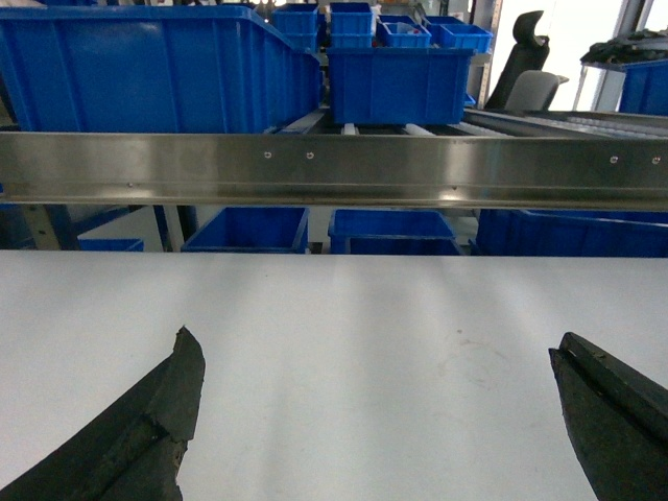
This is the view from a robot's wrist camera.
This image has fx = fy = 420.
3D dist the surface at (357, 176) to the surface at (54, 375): 17 inches
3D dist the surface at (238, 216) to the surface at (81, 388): 46 inches
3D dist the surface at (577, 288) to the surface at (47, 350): 26 inches
